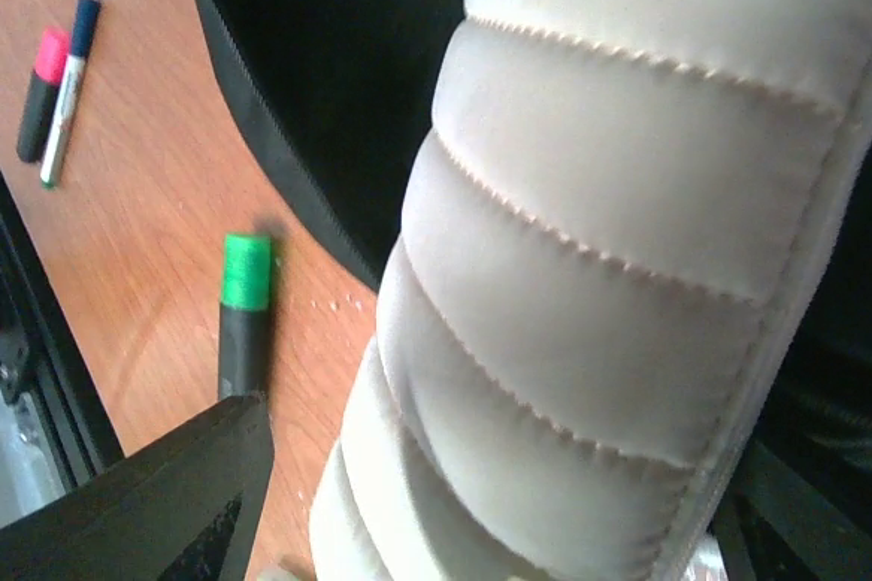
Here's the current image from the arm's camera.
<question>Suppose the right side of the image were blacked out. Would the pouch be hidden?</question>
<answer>yes</answer>
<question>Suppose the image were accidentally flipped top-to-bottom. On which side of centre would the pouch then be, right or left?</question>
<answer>right</answer>
